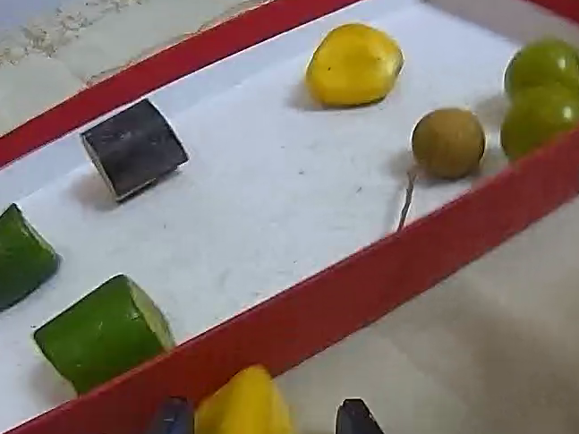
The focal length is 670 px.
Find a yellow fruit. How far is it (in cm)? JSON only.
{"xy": [357, 61], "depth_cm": 28.7}
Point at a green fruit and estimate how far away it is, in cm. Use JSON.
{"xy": [540, 113], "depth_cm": 21.0}
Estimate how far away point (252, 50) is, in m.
0.33
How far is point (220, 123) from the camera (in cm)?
31.5
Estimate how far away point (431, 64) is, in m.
0.31
